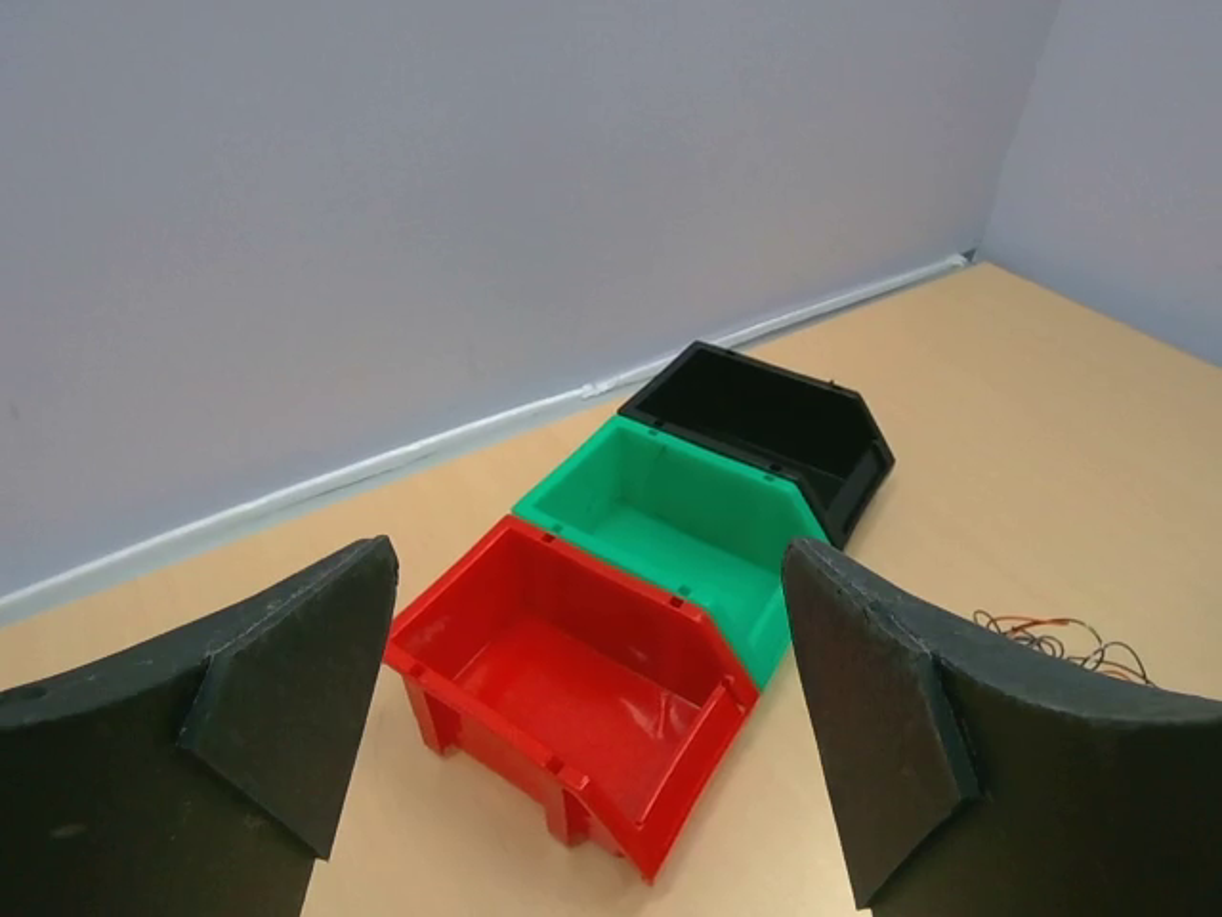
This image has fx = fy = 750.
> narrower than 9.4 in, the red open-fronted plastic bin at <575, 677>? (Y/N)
Y.
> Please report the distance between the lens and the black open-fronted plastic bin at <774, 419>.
Somewhere near 60.7 cm.
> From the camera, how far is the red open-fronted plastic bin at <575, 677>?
It's roughly 46.2 cm from the lens.
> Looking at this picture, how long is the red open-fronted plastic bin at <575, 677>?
Estimated 18.3 cm.
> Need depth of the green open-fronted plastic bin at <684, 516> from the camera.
I'd say 54.5 cm.
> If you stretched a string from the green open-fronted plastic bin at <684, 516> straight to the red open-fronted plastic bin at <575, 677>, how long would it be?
Straight line: 14.6 cm.
